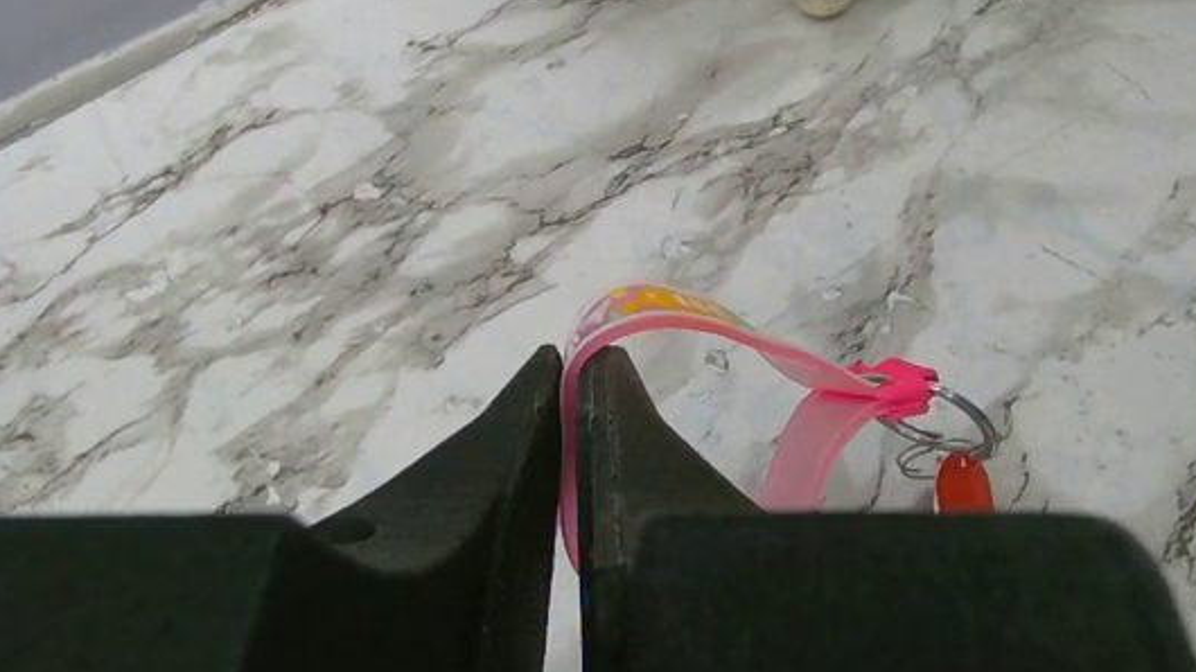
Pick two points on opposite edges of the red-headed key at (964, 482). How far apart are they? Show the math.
True size ≈ 1.3 cm
Endpoints: (934, 484), (988, 481)
Size in pixels = √((988 - 934)² + (484 - 481)²) = 54 px
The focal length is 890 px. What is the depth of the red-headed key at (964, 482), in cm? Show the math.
Distance from the camera = focal length · true size / size in pixels = 890 · 1.3 / 54 = 21.4 cm
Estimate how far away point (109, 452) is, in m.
0.28
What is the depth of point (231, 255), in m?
0.32
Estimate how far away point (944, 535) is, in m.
0.03
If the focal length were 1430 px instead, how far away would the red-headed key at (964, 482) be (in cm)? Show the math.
Distance from the camera = focal length · true size / size in pixels = 1430 · 1.3 / 54 = 34.4 cm
